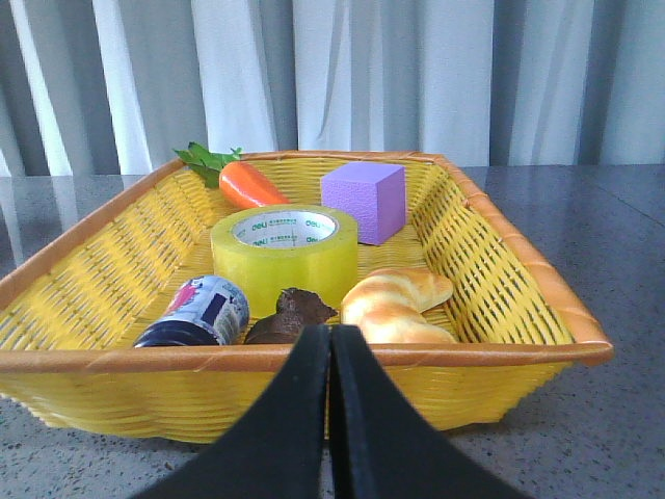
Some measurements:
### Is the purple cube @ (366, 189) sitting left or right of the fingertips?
Right.

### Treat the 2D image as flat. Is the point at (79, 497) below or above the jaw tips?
In the 2D image, the point at (79, 497) is below the jaw tips.

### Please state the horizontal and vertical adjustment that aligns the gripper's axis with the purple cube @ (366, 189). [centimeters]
You'd move 2.7 cm right and 4.8 cm down.

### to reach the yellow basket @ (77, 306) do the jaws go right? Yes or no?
No

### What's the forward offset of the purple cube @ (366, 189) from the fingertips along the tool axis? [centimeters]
33.9 cm in the pointing direction.

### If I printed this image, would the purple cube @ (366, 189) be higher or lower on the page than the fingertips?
The purple cube @ (366, 189) is higher in the image.

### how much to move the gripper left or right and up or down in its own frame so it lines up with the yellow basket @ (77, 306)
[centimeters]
Go 15.3 cm left and 7.4 cm down.

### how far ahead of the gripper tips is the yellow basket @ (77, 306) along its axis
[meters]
Still 0.172 m.

